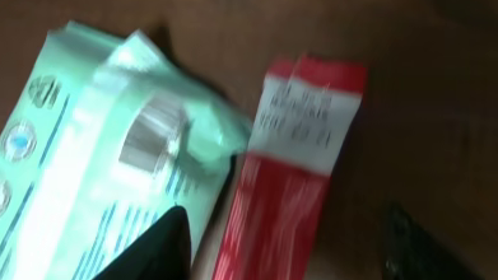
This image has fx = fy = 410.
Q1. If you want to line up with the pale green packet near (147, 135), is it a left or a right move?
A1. Left!

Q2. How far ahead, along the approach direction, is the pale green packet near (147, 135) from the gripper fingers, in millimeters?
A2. About 33 millimeters.

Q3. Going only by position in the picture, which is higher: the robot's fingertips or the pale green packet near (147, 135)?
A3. The pale green packet near (147, 135).

